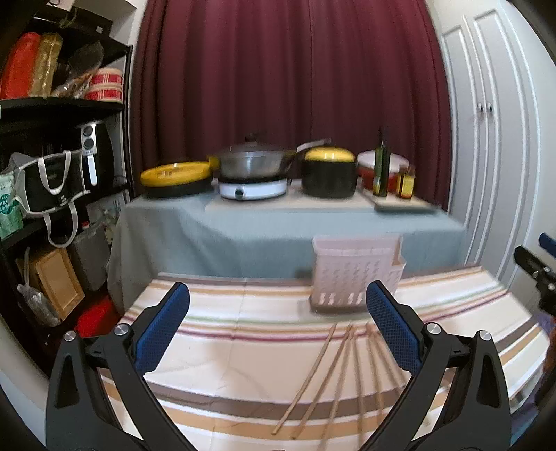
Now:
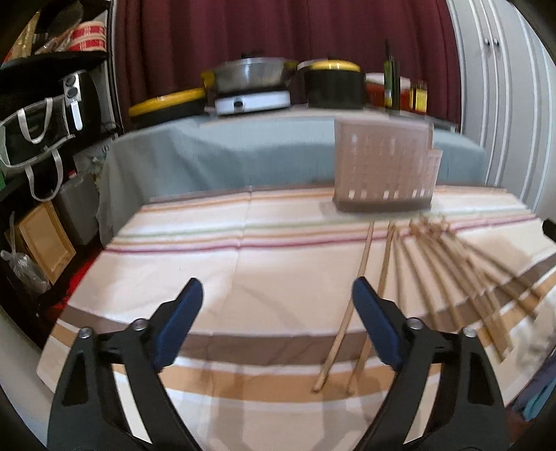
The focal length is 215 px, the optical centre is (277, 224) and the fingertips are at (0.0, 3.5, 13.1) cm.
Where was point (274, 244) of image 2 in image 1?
[259, 337]
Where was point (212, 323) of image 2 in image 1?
[213, 389]
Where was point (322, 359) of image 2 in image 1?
[279, 417]
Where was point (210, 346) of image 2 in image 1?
[212, 404]
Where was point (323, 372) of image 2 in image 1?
[278, 424]
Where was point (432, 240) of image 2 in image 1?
[379, 338]
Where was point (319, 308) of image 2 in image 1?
[282, 387]
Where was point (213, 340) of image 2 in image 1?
[214, 400]
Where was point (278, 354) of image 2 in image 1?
[253, 411]
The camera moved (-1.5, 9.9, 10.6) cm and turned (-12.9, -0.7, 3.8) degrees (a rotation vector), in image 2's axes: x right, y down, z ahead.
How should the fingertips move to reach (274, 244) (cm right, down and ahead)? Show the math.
Match in image 1: (259, 337)
Lens distortion: too large to triangulate
Depth by eye: about 28.1 cm
Right of the camera = (x - centre x) * depth / focal length = (274 - 277) * 28.1 / 215 = -0.4 cm
Down from the camera = (y - centre y) * depth / focal length = (244 - 224) * 28.1 / 215 = 2.6 cm
From the fingertips = (right, down, depth) - fingertips = (-0.4, 2.6, 28.1) - (0.0, 3.5, 13.1) = (-0.4, -0.9, 15.0) cm
Between the fingers? no
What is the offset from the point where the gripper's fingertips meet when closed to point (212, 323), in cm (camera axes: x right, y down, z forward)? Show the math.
Match in image 1: (213, 389)
Lens distortion: too large to triangulate
Depth by eye: about 18.3 cm
Right of the camera: about -6.3 cm
Down from the camera: about 9.5 cm
From the fingertips = (right, down, depth) - fingertips = (-6.3, 9.5, 18.3) - (0.0, 3.5, 13.1) = (-6.3, 6.0, 5.2) cm
Between the fingers? no
